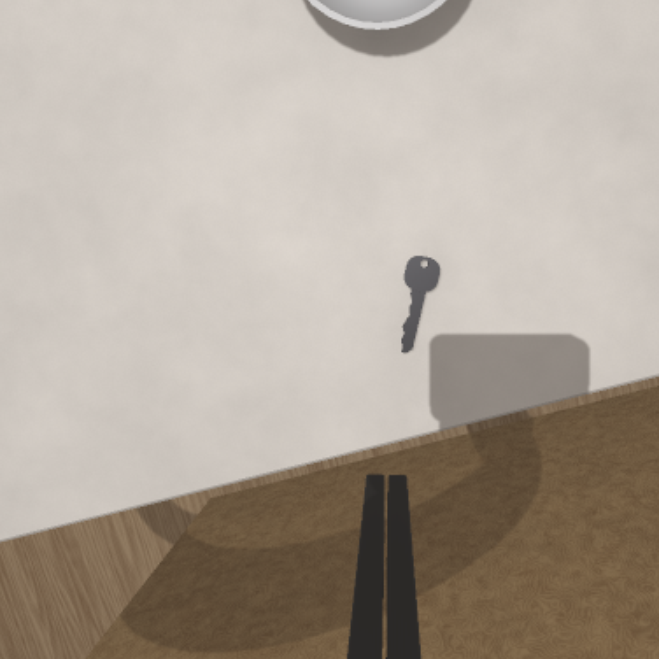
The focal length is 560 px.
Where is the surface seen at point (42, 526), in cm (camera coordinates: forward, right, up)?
(34.1, -16.0, -11.1)

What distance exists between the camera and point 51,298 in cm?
32.1

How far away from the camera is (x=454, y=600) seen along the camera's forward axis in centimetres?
58.1

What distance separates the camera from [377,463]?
3.374ft

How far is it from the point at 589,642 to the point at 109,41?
0.560 metres

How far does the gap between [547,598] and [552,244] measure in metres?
0.412

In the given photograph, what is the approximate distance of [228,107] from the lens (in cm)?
29.2

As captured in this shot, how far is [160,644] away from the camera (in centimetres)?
68.5

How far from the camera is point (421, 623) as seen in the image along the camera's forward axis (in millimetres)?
565

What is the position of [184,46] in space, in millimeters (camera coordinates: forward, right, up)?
(291, -72, 144)

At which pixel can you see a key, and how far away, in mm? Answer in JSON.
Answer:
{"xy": [418, 291], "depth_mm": 289}

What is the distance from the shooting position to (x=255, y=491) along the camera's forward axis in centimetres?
108.3

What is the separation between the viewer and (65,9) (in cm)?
29.7
